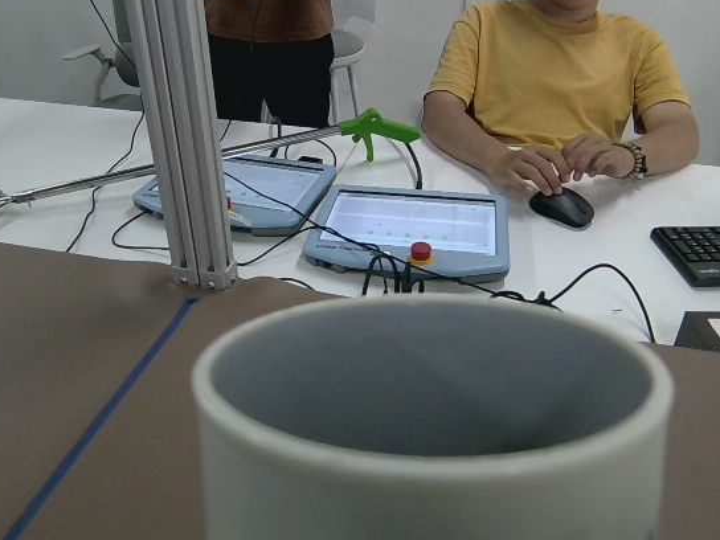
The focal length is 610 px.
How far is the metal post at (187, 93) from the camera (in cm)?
57.6
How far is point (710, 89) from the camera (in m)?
2.265
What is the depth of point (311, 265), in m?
0.903
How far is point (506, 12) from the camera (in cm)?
135.8
